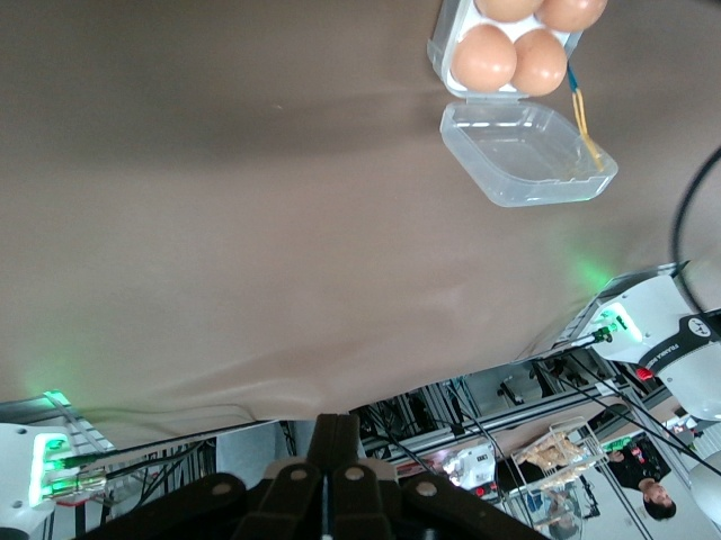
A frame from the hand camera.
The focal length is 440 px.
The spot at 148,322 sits 462 mm from the camera.
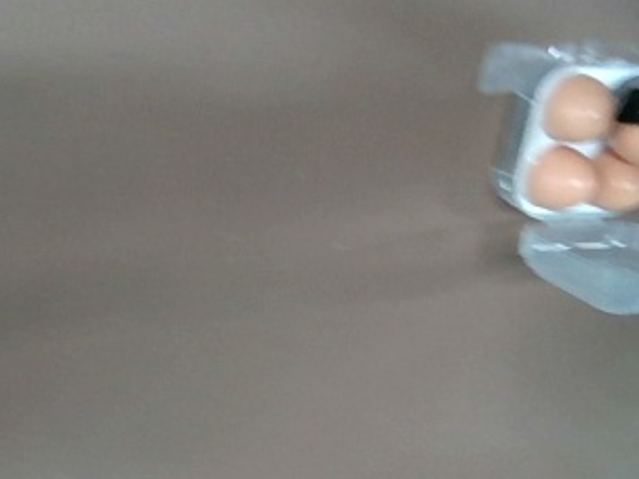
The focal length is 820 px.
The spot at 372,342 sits 616 mm from the camera.
